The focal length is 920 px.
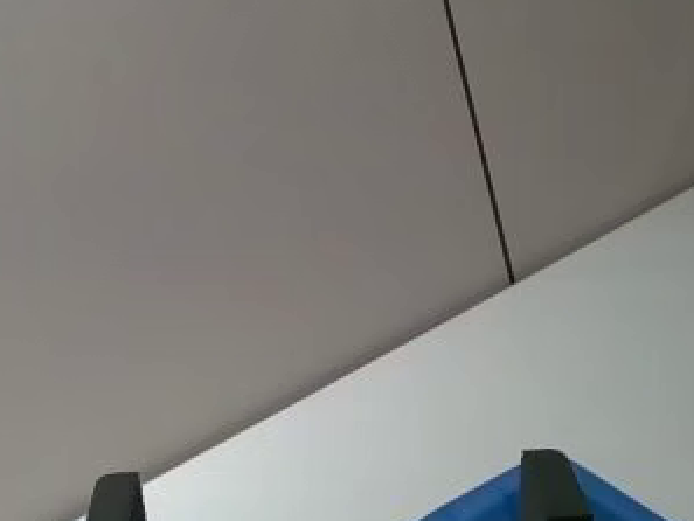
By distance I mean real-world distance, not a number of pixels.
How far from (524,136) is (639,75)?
131mm

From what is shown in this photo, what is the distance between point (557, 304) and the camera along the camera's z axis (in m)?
0.672

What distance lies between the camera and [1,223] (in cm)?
50.8

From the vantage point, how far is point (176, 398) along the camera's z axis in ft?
1.952

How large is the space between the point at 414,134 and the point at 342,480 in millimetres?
251

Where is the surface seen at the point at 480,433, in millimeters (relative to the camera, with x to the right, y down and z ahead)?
(75, 98, 542)

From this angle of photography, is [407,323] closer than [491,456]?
No

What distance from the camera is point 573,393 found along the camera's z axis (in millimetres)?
558

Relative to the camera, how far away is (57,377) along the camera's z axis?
54.1cm

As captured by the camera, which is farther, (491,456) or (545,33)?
(545,33)

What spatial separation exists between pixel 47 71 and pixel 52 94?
0.013m

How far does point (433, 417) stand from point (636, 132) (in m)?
0.345

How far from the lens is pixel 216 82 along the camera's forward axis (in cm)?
56.3

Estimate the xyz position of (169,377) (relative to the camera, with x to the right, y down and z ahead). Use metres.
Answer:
(-0.114, 0.074, 0.588)

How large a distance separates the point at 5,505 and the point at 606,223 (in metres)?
0.511

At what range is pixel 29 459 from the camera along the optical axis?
0.546 metres

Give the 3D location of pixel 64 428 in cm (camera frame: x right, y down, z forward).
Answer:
(-17.2, 10.2, 55.4)

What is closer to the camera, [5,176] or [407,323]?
[5,176]

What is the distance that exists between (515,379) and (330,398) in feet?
0.401

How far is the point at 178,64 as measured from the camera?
0.547m

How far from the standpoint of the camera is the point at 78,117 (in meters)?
0.520
